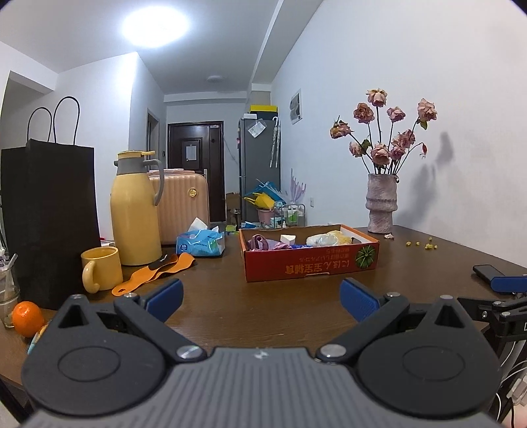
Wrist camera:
Report the vector from the camera to the blue tissue pack as three numbers in cm, with axes x forward, y right, z up.

(68.1, -15.9, -6.6)

